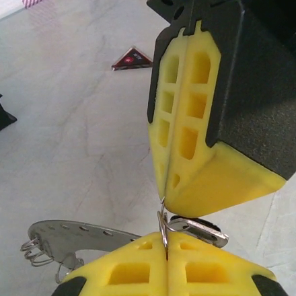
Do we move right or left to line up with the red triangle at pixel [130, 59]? left
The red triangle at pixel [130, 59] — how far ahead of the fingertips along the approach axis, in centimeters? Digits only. 37.6
